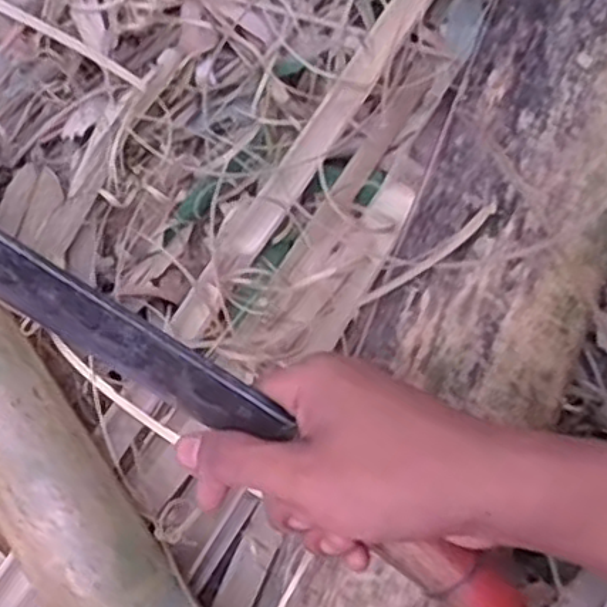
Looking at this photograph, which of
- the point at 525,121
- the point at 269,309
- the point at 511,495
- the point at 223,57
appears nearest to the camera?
the point at 511,495

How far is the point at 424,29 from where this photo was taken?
23.73 inches

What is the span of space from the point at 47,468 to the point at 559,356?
27.2 centimetres

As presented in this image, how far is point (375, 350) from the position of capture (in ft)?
1.52

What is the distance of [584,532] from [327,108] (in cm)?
32.3

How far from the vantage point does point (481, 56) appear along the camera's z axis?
50.3 centimetres

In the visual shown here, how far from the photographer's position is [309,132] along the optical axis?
0.54 metres

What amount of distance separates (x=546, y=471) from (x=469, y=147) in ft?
0.75

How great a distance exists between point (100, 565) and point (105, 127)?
270 mm

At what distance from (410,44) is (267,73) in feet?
0.36

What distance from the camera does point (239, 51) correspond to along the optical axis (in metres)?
0.58

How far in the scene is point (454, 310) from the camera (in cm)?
44.8

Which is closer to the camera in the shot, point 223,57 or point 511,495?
point 511,495

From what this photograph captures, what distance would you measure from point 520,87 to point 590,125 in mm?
43

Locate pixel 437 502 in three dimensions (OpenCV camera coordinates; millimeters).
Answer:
(47, 70, 302)

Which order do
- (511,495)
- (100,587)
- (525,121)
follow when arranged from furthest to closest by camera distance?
(525,121), (100,587), (511,495)

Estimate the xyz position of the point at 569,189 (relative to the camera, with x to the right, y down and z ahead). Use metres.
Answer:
(0.141, -0.061, 0.457)

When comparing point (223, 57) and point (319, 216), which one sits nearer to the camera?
point (319, 216)

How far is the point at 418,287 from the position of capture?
1.508ft

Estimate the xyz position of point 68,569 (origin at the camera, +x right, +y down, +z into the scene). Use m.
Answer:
(-0.116, 0.132, 0.413)

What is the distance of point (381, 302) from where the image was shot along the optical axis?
47.6 centimetres

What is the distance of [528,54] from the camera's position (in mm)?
477

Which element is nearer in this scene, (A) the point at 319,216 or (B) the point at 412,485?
(B) the point at 412,485
